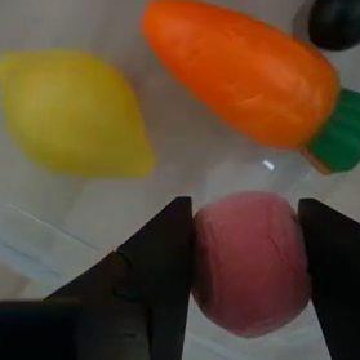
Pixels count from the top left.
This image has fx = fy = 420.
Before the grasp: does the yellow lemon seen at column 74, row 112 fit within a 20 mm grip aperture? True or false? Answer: false
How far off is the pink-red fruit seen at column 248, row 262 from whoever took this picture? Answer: 88 mm
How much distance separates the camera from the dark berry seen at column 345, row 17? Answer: 141 mm
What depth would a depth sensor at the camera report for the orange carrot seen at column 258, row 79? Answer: 125 mm
